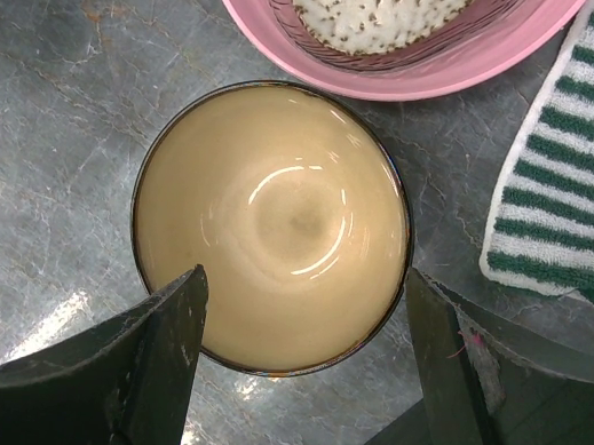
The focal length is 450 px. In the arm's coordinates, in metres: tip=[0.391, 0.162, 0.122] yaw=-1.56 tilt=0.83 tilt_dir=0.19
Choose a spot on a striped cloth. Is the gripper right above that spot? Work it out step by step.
Striped cloth: pixel (584, 222)
Spot straight below the gripper: (340, 250)
Offset right in the image: about 0.113 m
Offset up in the image: about 0.016 m
Image right, in the arm's axes = (cos(yaw), sin(yaw)) = (cos(-1.56), sin(-1.56)) = (0.011, -1.000)
Image up, in the arm's axes = (-sin(yaw), cos(yaw)) = (1.000, 0.011)
Move = offset right * image right + offset up * image up = 0.113 * (0.011, -1.000) + 0.016 * (1.000, 0.011) = (0.017, -0.113) m
Target = tip + move = (0.391, 0.162) + (0.017, -0.113) = (0.408, 0.049) m
Distance to move = sqrt(0.017^2 + (-0.113)^2) = 0.114 m
Lined up (within 0.02 m)? 0.114 >= 0.02, so no
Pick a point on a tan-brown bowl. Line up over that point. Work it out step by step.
Tan-brown bowl: pixel (266, 185)
Spot straight below the gripper: (340, 250)
Offset right in the image: about -0.042 m
Offset up in the image: about 0.034 m
Image right, in the arm's axes = (cos(yaw), sin(yaw)) = (cos(-1.56), sin(-1.56)) = (0.011, -1.000)
Image up, in the arm's axes = (-sin(yaw), cos(yaw)) = (1.000, 0.011)
Move = offset right * image right + offset up * image up = -0.042 * (0.011, -1.000) + 0.034 * (1.000, 0.011) = (0.034, 0.042) m
Target = tip + move = (0.391, 0.162) + (0.034, 0.042) = (0.425, 0.204) m
Distance to move = sqrt(0.034^2 + 0.042^2) = 0.054 m
Lined up before the move (within 0.02 m)? 0.054 >= 0.02, so no
